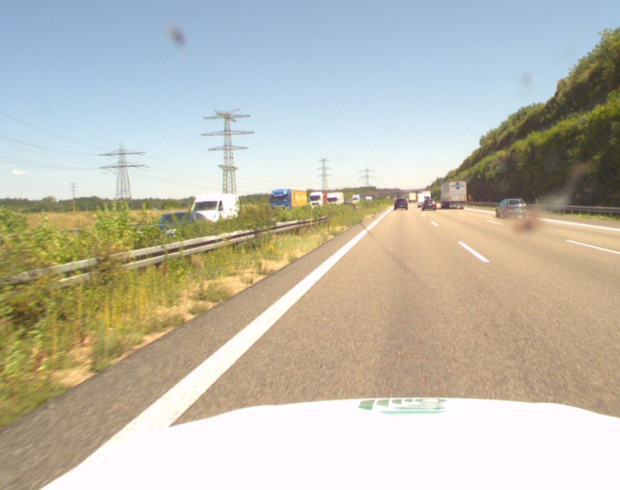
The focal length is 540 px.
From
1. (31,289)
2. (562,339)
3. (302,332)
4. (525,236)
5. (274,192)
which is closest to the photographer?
(562,339)

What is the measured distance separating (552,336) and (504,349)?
826mm

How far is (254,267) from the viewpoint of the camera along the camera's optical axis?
12796 millimetres

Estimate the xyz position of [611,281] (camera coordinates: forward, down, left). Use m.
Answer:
(8.87, 0.65, -5.33)

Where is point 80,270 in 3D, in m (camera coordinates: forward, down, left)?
(8.19, 0.31, 3.09)

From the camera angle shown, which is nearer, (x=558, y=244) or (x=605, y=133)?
(x=558, y=244)

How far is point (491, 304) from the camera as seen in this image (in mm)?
7441

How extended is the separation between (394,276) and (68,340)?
19.9ft

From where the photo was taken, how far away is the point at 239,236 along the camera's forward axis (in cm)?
1547

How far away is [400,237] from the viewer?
21.3 meters

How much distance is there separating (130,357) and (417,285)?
5.15 meters

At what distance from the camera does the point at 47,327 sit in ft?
20.9

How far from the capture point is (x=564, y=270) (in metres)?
10.5

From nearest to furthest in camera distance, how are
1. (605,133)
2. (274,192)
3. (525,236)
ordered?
(525,236) < (605,133) < (274,192)

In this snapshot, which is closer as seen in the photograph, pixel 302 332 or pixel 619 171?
pixel 302 332

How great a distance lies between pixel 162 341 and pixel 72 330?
930mm

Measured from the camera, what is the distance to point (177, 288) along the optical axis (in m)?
9.47

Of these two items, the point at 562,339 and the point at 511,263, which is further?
the point at 511,263

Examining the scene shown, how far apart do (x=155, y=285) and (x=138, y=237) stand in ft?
7.06

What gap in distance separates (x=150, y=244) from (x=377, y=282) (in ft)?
13.6

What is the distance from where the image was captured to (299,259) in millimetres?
14413

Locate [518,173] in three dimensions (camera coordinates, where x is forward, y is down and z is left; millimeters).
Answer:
(71181, -9792, -29305)

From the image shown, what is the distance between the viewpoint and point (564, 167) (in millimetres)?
50754
